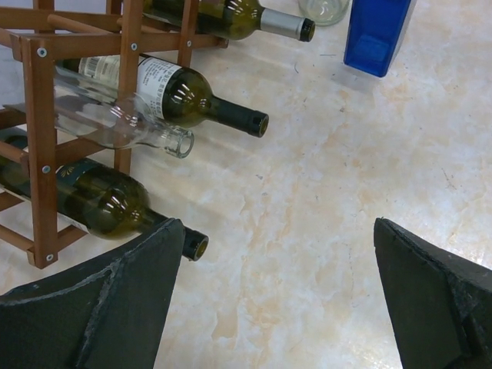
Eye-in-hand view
Are the jaws nearer the wine rack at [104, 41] or the dark green wine bottle at [229, 18]? the wine rack
The white label at [100, 67] is on the left or the right of the end effector? left
Looking at the image, does the blue box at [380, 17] sit to the right of the end effector? yes
Still short of the white label at [100, 67] after the jaws advance 10 centimeters straight ahead? yes
From the fingertips, how far forward (along the gripper axis) is the blue box? Roughly is fine. 30 centimeters
